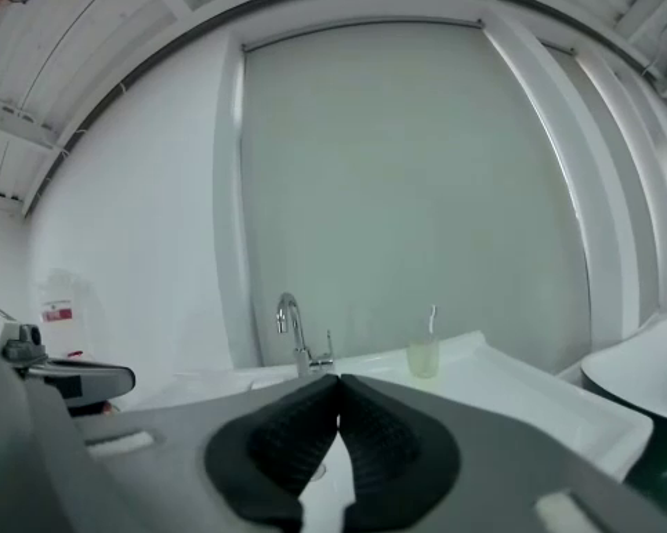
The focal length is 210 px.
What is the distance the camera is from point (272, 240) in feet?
2.39

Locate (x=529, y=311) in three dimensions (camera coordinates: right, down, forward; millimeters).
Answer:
(772, 173, 622)

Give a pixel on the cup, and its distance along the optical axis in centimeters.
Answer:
(423, 359), 48.1 centimeters

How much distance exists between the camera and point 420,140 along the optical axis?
71.1cm

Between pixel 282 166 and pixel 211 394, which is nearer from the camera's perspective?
pixel 211 394

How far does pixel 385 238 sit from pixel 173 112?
1.10m

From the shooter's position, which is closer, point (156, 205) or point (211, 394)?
point (211, 394)

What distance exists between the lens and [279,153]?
762mm

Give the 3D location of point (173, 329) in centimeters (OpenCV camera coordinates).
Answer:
(-56.2, 21.6, 61.2)

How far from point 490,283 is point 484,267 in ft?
0.22

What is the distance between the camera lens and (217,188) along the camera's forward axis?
649mm

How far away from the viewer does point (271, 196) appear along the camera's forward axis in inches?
29.42

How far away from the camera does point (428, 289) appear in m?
0.67

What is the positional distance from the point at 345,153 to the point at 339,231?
307 mm

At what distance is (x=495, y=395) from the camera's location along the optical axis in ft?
0.97

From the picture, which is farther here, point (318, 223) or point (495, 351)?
point (318, 223)

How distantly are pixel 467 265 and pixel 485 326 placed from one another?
0.24m

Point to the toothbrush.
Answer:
(431,321)

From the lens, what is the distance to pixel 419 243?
0.68 meters
